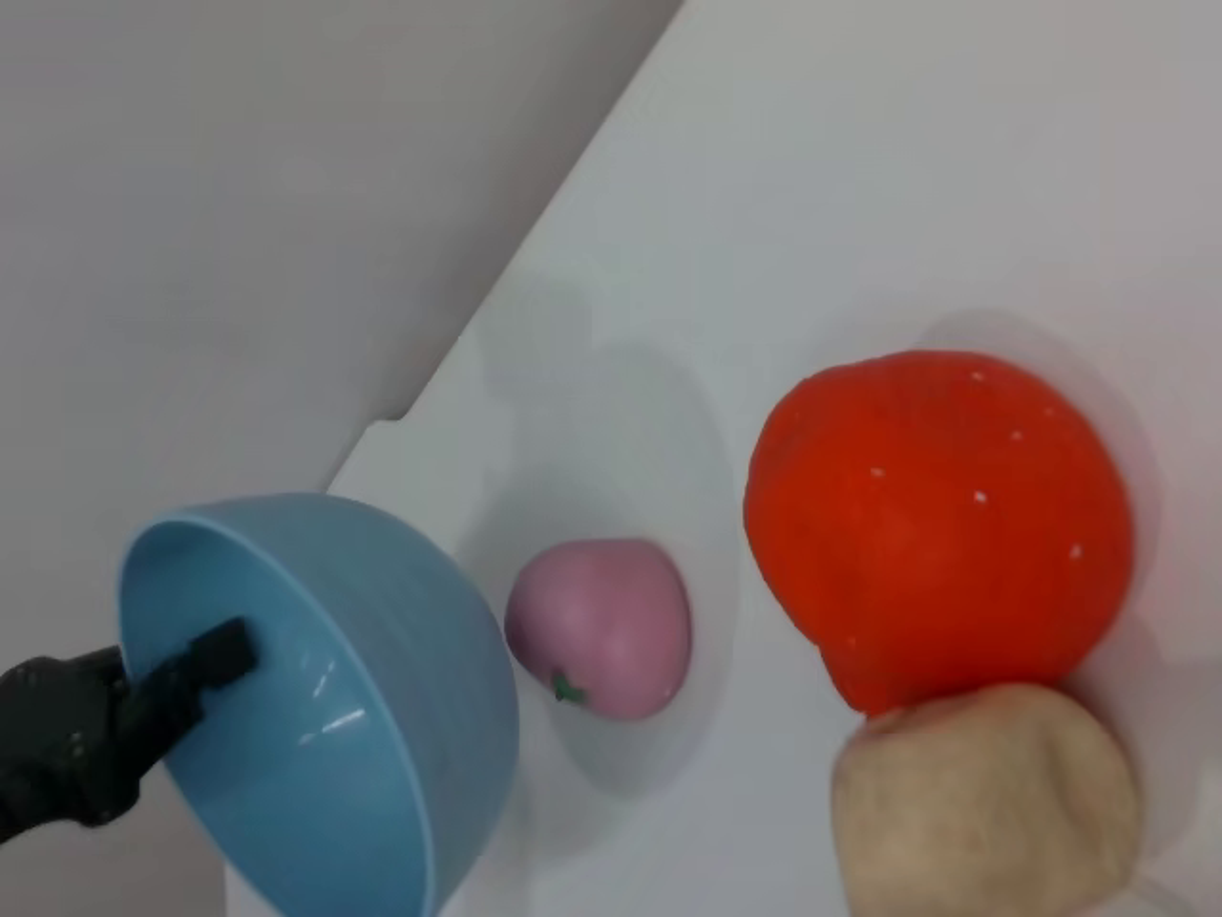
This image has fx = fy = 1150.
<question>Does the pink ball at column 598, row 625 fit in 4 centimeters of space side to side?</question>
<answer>no</answer>
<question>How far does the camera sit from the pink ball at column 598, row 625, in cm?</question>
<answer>36.4</answer>
